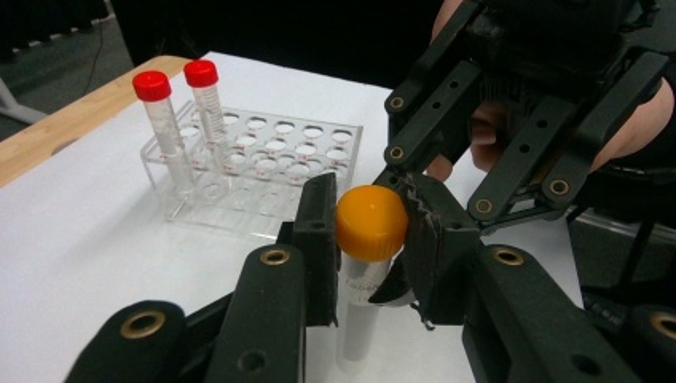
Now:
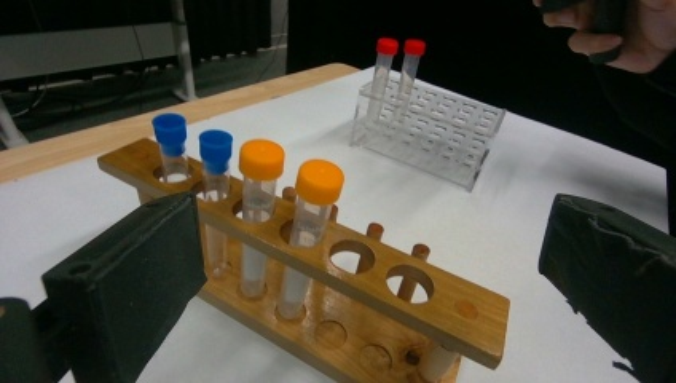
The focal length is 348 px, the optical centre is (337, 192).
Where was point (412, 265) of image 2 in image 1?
out of view
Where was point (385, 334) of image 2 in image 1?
out of view
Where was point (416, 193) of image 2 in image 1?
hidden
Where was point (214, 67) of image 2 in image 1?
[38, 57]
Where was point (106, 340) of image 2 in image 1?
on the gripper
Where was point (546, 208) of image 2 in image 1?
hidden
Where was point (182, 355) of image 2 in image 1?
out of view
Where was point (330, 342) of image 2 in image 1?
out of view
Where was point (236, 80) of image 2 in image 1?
[74, 69]
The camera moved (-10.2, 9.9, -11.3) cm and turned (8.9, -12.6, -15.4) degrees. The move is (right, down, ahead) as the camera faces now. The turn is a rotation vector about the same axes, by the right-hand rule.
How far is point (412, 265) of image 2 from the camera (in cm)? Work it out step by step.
Match in image 1: out of view, so can't triangulate
Depth: about 17.1 cm
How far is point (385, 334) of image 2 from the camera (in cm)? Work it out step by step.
Match in image 1: out of view, so can't triangulate
Depth: about 21.6 cm
